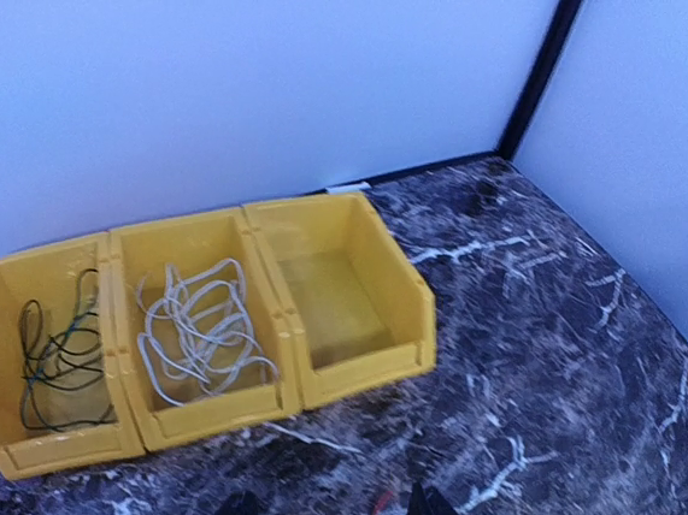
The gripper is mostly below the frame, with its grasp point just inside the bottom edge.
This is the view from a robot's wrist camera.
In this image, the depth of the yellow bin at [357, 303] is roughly 405 mm.
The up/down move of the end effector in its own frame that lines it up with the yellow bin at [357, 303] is 89 mm down.
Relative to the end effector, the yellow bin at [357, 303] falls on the right.
